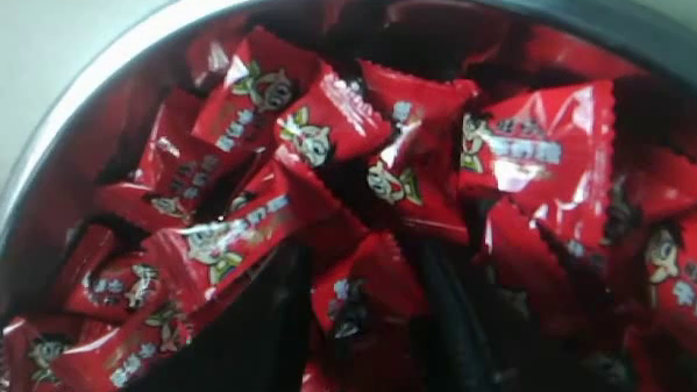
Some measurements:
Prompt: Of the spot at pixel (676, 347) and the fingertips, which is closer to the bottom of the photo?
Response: the spot at pixel (676, 347)

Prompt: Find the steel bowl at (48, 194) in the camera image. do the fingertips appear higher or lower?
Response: lower

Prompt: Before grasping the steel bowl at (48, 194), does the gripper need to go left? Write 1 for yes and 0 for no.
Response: 1

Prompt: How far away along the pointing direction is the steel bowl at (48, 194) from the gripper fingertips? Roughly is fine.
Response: 0.04 m

